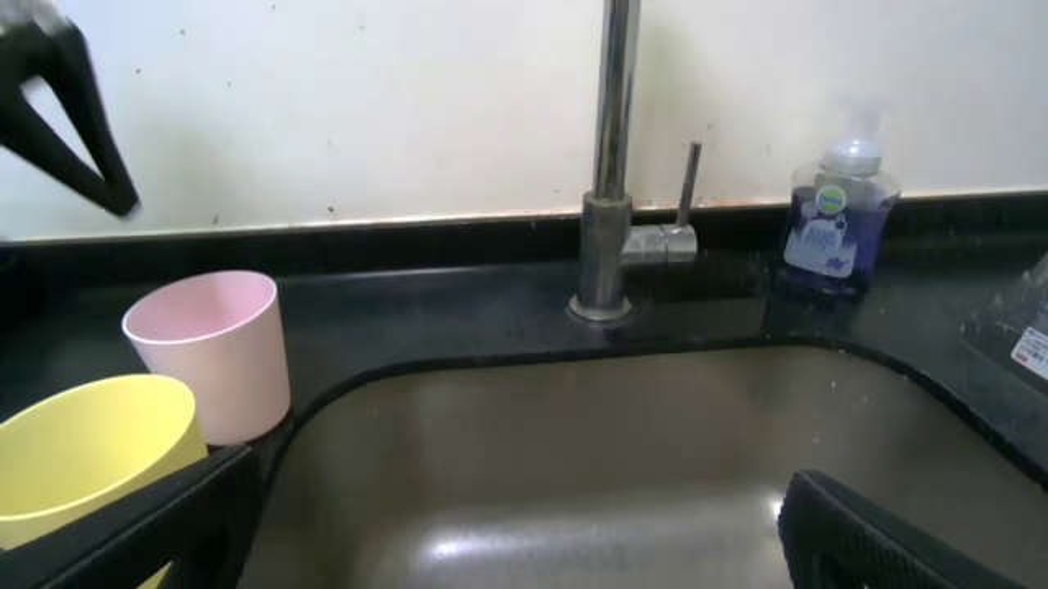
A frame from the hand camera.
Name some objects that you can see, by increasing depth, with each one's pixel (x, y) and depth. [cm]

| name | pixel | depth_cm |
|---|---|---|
| yellow cup | [79, 450] | 22.9 |
| pink cup | [220, 334] | 27.4 |
| metal faucet | [611, 244] | 41.0 |
| purple soap bottle | [842, 202] | 44.7 |
| metal sink | [675, 470] | 45.8 |

